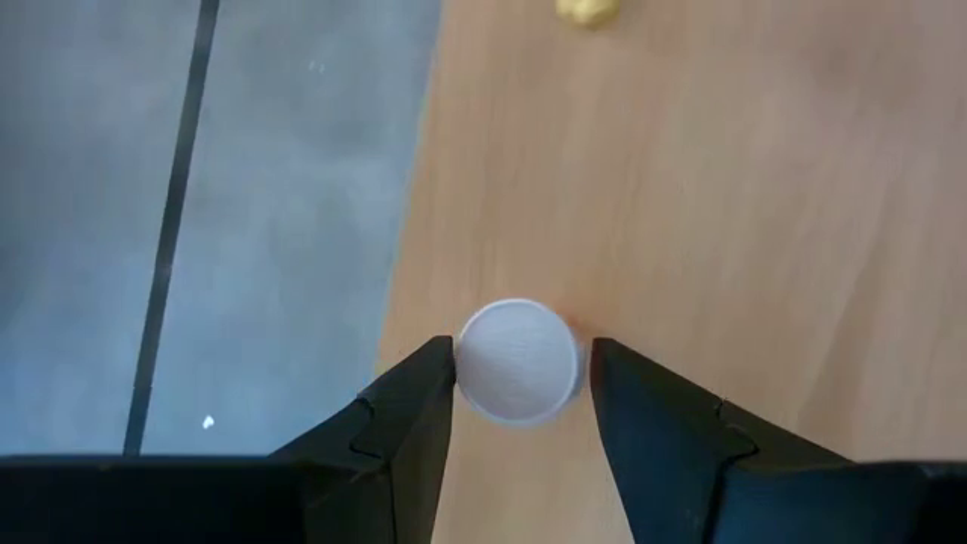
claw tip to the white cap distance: 0.013 m
